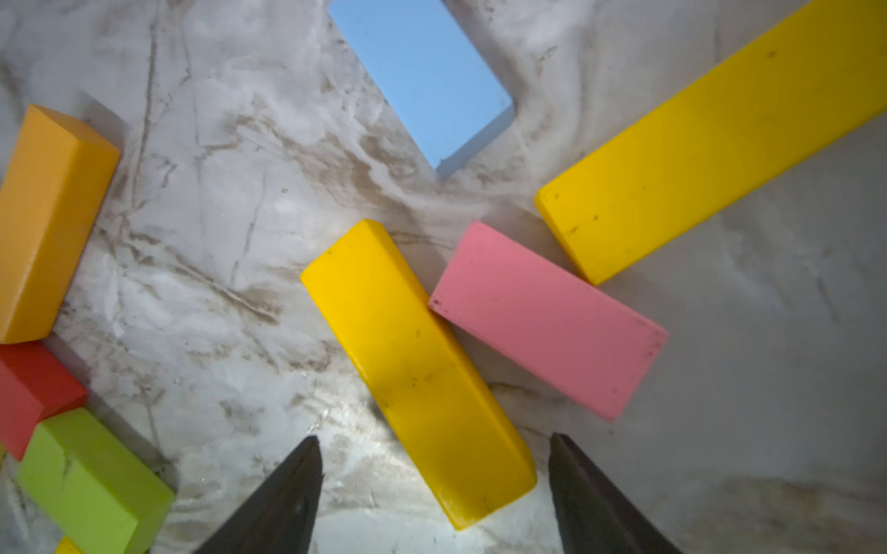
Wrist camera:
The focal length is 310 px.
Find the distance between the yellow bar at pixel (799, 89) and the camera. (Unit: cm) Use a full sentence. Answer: The yellow bar at pixel (799, 89) has a depth from the camera of 7 centimeters.
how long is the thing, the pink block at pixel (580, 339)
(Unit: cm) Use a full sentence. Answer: In the real world, the longest dimension of the pink block at pixel (580, 339) is about 6 centimeters.
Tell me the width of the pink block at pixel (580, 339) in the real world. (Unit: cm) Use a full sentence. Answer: Width-wise, the pink block at pixel (580, 339) comes in at 3 centimeters.
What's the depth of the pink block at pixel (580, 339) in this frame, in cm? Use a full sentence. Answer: The camera sees the pink block at pixel (580, 339) at a depth of 8 centimeters.
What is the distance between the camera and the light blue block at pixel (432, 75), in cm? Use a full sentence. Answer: The light blue block at pixel (432, 75) sits 9 centimeters from the camera.
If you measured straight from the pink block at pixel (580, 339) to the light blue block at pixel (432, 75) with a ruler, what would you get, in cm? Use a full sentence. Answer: Measured in 3D, the distance from the pink block at pixel (580, 339) to the light blue block at pixel (432, 75) is 8 centimeters.
